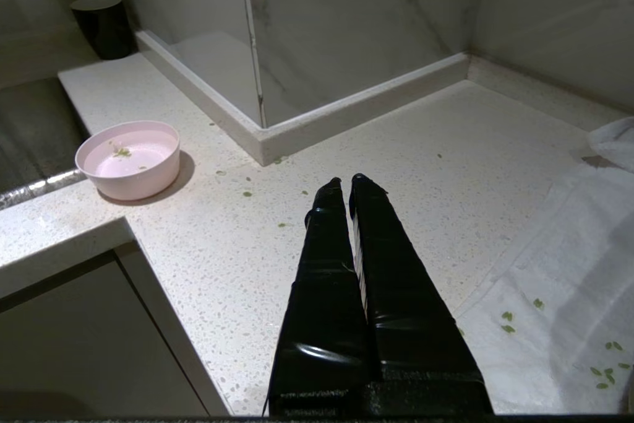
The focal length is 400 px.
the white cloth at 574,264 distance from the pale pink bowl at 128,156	0.547 meters.
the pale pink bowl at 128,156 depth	0.542 meters.
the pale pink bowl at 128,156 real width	0.123 meters.
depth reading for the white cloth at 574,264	0.390 meters.
